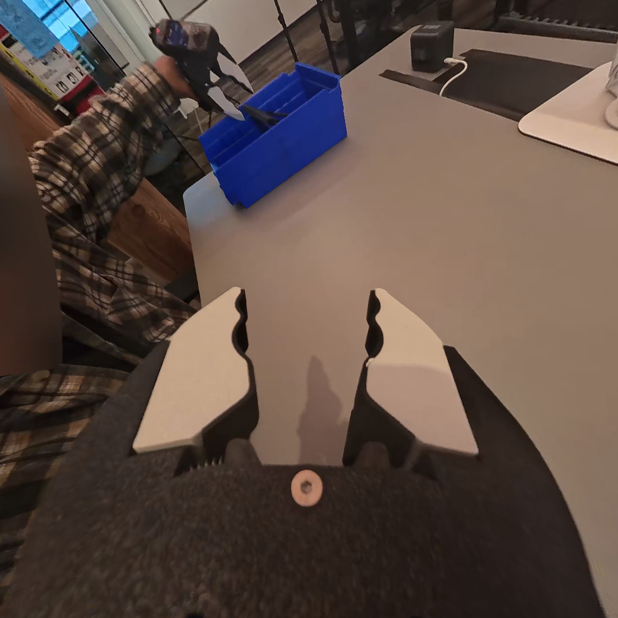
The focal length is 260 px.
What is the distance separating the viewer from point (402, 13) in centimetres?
201.9

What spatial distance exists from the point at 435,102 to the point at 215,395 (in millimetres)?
637

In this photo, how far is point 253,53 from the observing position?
4012 mm

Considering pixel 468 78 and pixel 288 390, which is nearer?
pixel 288 390

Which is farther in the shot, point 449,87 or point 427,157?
point 449,87

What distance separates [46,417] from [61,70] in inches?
28.65

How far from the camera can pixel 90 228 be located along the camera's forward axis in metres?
0.458

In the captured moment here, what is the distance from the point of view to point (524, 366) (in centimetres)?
24.3

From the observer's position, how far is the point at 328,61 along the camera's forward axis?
9.067 ft

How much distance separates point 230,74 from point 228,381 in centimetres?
66.7

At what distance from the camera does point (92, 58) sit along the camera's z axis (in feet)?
10.094

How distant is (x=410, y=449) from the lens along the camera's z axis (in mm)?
62

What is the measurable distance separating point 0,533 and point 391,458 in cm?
34.0

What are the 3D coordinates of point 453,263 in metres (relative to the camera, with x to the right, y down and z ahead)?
(0.178, -0.057, 0.320)

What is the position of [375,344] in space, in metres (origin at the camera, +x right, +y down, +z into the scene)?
(0.025, 0.014, 0.098)

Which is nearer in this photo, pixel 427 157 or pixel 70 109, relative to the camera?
pixel 427 157

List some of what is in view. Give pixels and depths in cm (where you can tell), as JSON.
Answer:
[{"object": "plaid sleeve", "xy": [100, 150], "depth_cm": 44.4}, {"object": "black charger block", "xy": [431, 46], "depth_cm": 50.2}, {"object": "bare grey table", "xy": [435, 234], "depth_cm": 34.9}, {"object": "blue bin", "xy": [284, 150], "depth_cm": 50.6}, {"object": "white cable", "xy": [451, 77]}]

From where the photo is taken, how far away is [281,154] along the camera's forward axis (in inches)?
20.00
